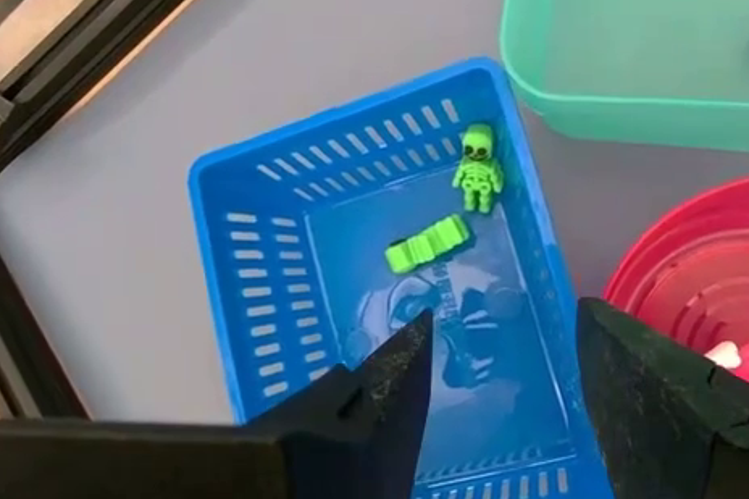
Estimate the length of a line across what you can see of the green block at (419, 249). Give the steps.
Real size ≈ 3.5 cm
Edge pixels: (390, 264), (468, 225)
Size in the image = sqrt((468 - 390)^2 + (264 - 225)^2) = 87 px
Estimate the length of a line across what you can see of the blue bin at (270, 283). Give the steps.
Real size ≈ 11.4 cm
Edge pixels: (220, 352), (571, 282)
Size in the image = sqrt((571 - 220)^2 + (352 - 282)^2) = 358 px
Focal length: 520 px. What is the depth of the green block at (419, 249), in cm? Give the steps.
Depth = focal length * real size / size in the image = 520 * 3.5 / 87 = 20.9 cm
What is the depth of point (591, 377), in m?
0.10
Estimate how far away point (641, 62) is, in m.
0.21
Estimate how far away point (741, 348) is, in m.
0.19
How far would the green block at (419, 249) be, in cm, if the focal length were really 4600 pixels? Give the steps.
Depth = focal length * real size / size in the image = 4600 * 3.5 / 87 = 185.1 cm
